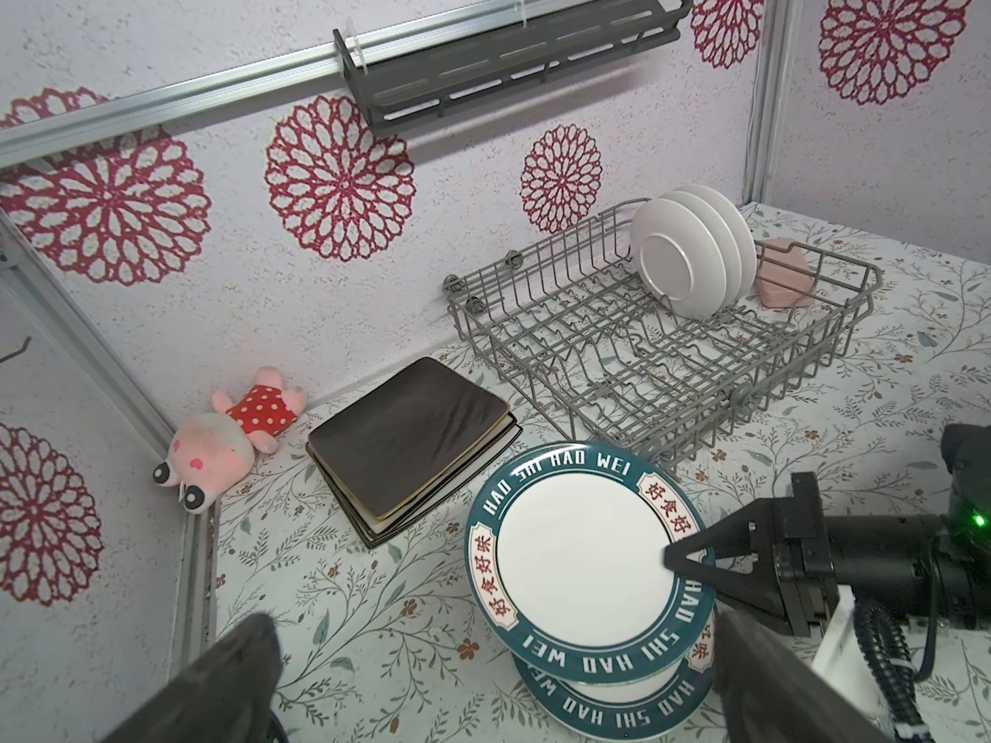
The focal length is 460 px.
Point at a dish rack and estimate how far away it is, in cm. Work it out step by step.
Pixel: (646, 379)
Endpoints: (450, 275), (812, 377)
Apparent size = sqrt((812 - 450)^2 + (377 - 275)^2) = 376 px
Real size: about 55.6 cm
Depth = focal length * real size / apparent size = 460 * 55.6 / 376 = 68.0 cm
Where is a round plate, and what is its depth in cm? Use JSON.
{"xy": [573, 519], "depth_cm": 37.6}
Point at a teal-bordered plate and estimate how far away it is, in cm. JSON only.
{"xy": [637, 711], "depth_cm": 34.8}
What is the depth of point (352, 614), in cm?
46.5
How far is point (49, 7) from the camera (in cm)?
46.1
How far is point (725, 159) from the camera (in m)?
0.954
